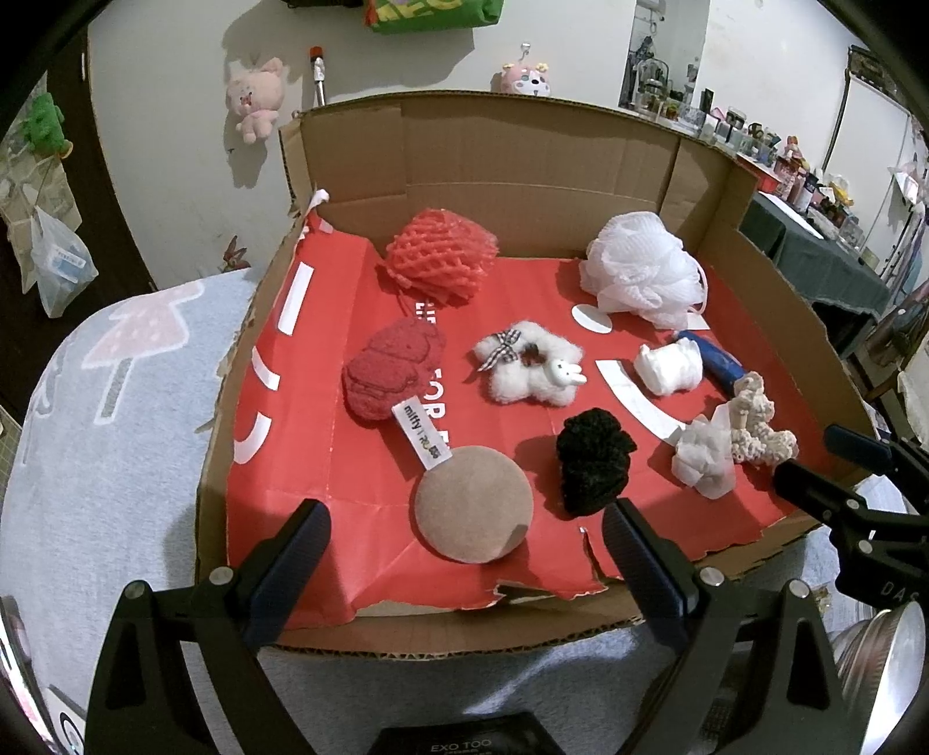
- Jaw opening for the tan disc, in cm? No need to be exact.
- 5 cm
- Tell me which of the tan disc and the cardboard box sits nearer to the lens.
- The tan disc
